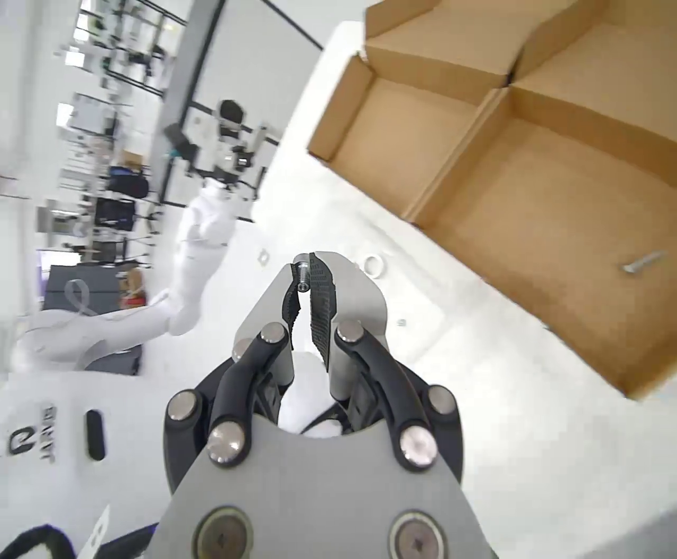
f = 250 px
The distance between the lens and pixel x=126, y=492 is 0.293 meters.
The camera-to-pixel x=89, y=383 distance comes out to 0.350 meters.
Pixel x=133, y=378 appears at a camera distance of 0.415 meters.
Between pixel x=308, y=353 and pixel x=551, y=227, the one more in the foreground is pixel x=551, y=227.
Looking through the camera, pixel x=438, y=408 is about 0.068 meters away.
